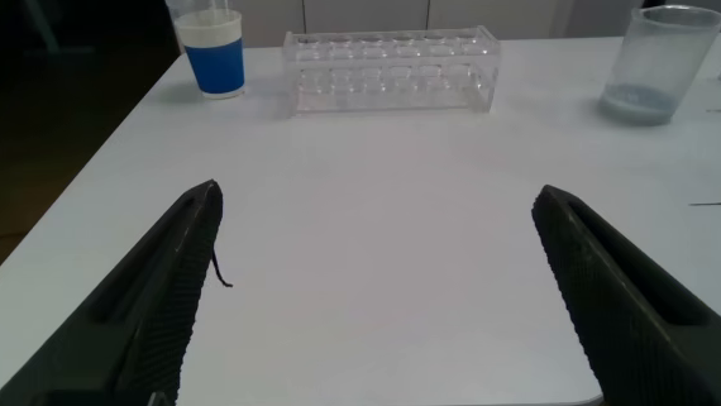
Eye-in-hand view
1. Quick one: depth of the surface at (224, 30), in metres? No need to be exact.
Approximately 0.46 metres
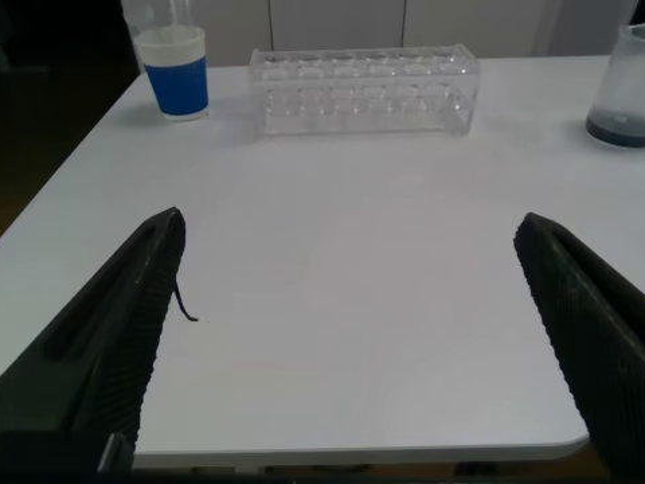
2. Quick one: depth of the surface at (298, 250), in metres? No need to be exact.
Approximately 0.34 metres
